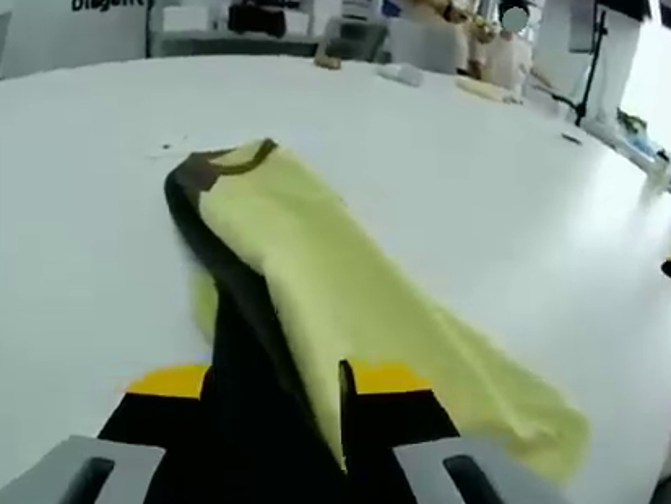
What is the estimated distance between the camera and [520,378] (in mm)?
206

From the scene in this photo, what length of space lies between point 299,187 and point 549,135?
3.281ft

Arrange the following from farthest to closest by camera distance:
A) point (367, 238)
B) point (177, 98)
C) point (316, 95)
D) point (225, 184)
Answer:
point (316, 95) > point (177, 98) > point (225, 184) > point (367, 238)

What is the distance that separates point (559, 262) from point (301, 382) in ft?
1.110

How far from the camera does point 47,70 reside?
1.464m

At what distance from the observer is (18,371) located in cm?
12.5

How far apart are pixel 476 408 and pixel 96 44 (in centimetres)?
264.0

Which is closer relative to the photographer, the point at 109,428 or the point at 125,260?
the point at 109,428

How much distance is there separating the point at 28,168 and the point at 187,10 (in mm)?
1745

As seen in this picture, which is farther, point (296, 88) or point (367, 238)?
point (296, 88)

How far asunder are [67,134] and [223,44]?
7.013 feet

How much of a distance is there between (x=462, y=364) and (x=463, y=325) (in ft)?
0.145

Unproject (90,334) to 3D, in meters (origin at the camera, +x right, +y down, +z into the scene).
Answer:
(-0.143, 0.055, 0.164)

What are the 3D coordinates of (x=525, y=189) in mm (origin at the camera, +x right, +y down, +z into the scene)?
(305, -87, 481)

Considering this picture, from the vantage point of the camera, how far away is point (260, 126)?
1.463ft

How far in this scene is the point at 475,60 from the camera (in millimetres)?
1474

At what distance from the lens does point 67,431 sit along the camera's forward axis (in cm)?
11.7

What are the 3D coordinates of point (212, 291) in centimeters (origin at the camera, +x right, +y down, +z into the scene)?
(-7.7, 2.6, 20.7)

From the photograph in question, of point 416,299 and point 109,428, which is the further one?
point 416,299

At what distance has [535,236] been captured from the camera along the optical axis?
0.373m

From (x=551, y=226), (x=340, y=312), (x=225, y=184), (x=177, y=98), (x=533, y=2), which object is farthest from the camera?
(x=533, y=2)

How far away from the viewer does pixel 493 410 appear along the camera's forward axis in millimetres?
176

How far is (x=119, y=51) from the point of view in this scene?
5.665ft
